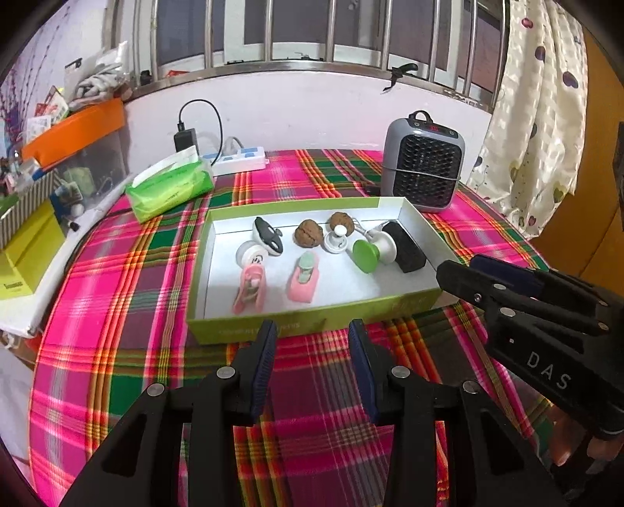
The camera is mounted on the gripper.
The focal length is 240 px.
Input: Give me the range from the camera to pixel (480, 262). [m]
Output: roughly 0.142 metres
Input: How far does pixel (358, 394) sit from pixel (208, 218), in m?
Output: roughly 0.218 metres
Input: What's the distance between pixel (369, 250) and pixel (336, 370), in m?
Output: roughly 0.112 metres
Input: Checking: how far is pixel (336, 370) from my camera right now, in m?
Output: roughly 0.164 metres
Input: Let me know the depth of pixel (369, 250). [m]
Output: roughly 0.220 metres
